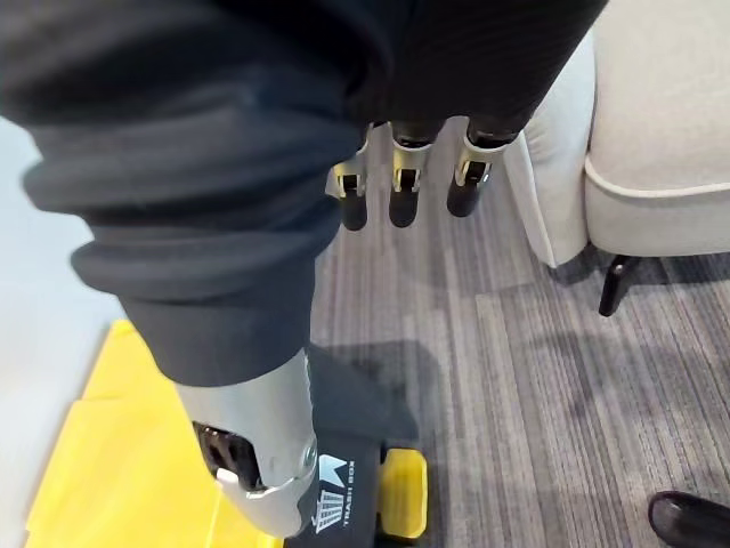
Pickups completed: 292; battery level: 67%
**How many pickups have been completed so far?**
So far, 292 pickups have been completed.

**Camera distance of the cream armchair at x=663, y=115?**
about 27 centimetres

**What's the depth to the surface at x=327, y=298?**
about 84 centimetres

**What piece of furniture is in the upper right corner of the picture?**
A cream upholstered chair

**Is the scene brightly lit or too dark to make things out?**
The scene is brightly lit, and things are easy to make out.

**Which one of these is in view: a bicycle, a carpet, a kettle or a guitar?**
Carpet

